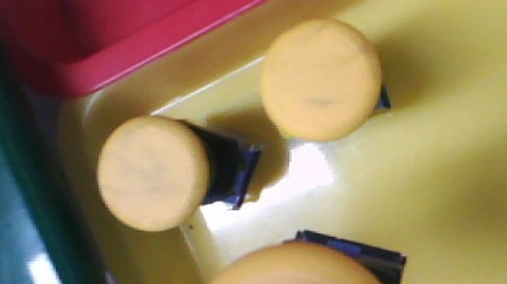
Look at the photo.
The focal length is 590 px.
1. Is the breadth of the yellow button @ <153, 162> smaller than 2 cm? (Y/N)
N
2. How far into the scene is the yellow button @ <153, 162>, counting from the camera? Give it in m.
Depth: 0.200 m.
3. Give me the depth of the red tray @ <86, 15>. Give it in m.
Its depth is about 0.283 m.
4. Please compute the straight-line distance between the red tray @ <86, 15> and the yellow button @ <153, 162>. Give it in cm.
They're about 12.1 cm apart.
